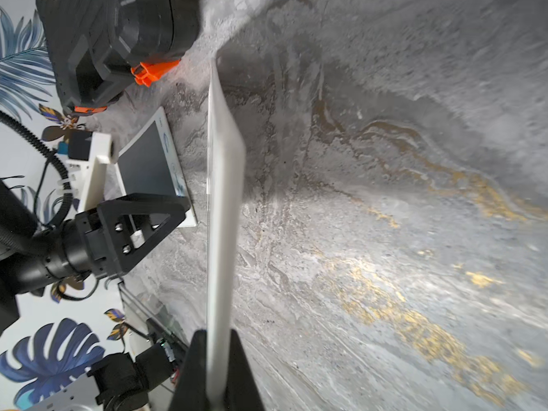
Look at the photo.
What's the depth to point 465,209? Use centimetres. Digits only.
17.1
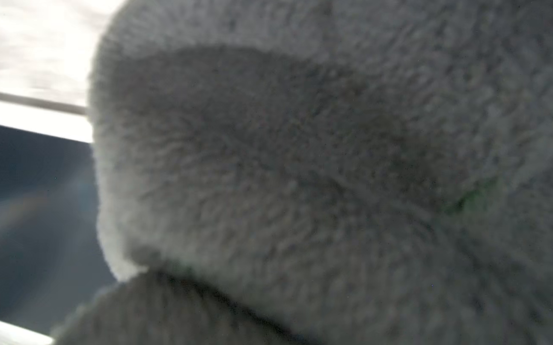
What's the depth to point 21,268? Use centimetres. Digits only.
13.7
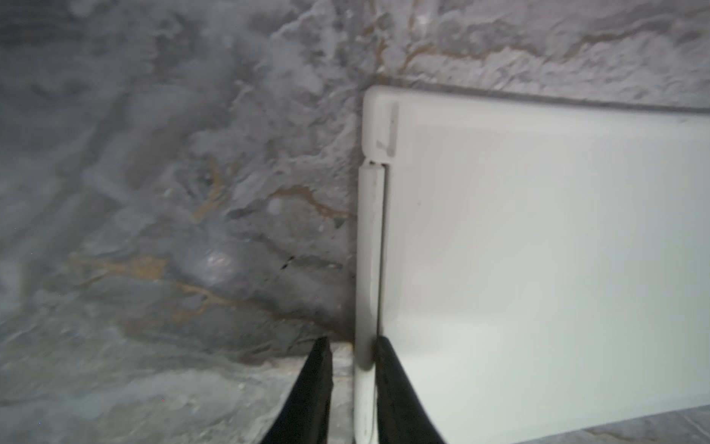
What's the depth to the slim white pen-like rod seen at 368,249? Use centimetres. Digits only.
9.2
